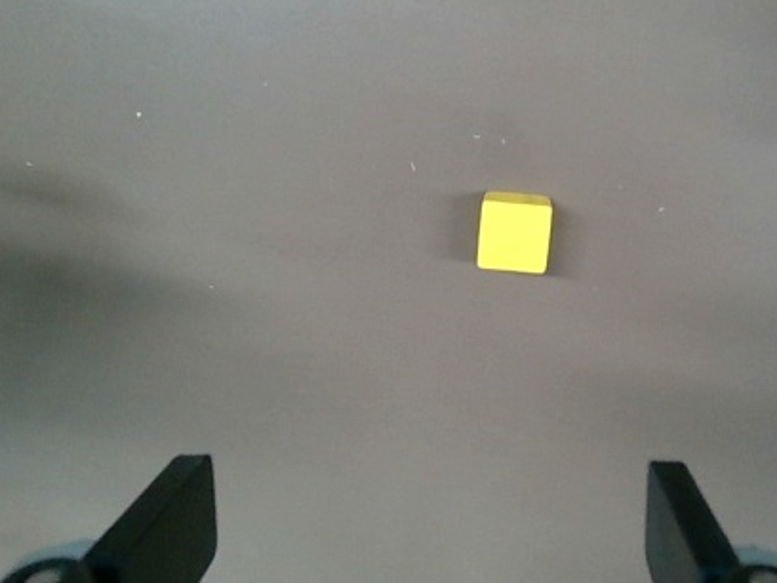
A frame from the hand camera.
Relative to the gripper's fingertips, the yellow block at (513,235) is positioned 1.3 inches right, 0.0 inches up and 14.1 inches forward.
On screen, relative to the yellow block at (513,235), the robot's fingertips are lower.
